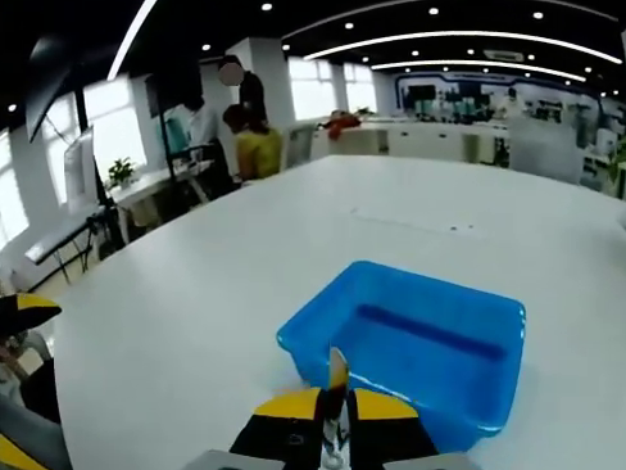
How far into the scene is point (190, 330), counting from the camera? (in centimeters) 28 centimeters.
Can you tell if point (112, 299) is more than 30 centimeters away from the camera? Yes.
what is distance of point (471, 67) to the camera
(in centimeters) 403 centimeters.
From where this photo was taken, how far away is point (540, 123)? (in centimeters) 97 centimeters.
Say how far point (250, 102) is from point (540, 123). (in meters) 2.10 meters.
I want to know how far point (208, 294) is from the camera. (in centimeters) 34 centimeters.
